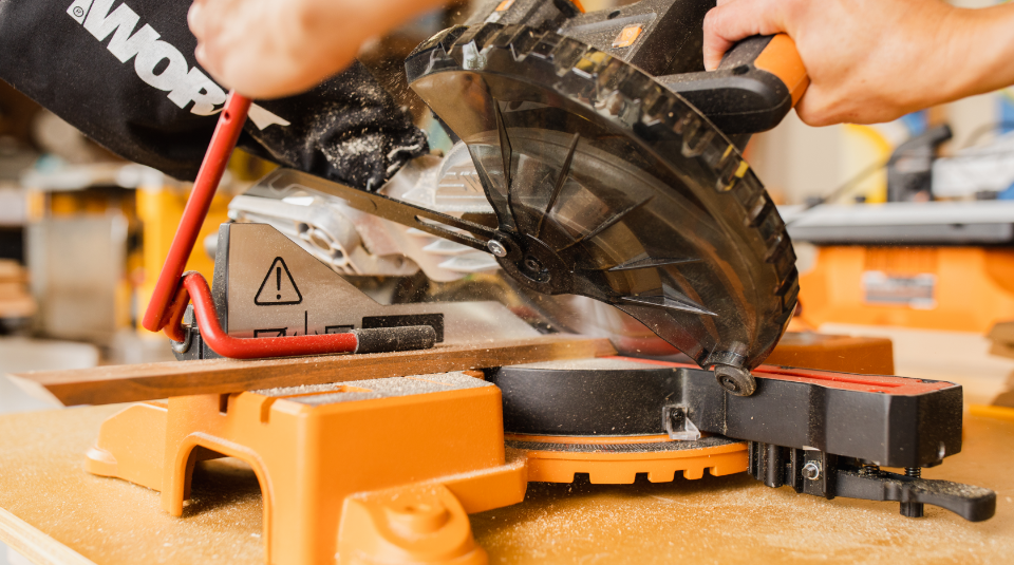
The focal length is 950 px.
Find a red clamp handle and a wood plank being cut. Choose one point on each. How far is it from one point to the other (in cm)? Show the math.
Red clamp handle: pixel (196, 212), depth: about 54.0 cm
Wood plank being cut: pixel (288, 369), depth: about 53.5 cm
Gap in the image plane: about 10.4 cm
Depth gap = 54.0 - 53.5 = 0.5 cm
Distance = sqrt(gap in the image plane^2 + depth gap^2) = sqrt(10.4^2 + 0.5^2) = 10.4 cm
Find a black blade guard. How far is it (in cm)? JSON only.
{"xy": [615, 188], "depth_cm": 52.2}
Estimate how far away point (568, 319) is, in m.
0.730
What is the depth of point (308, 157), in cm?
73.9
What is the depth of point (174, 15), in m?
0.673
